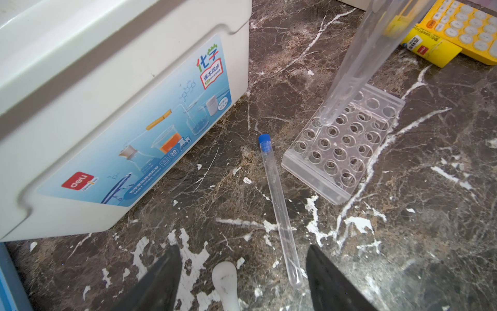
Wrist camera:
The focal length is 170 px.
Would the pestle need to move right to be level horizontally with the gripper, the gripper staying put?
yes
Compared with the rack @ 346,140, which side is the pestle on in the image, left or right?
left
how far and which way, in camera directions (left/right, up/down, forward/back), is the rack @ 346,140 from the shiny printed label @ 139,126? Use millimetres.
206 to the right; 7 down; 43 forward
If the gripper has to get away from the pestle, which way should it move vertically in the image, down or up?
up
